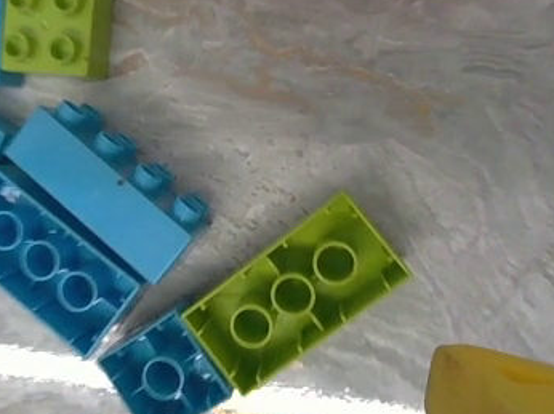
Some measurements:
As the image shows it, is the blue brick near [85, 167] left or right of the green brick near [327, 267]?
left
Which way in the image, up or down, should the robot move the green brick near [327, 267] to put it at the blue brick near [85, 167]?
up
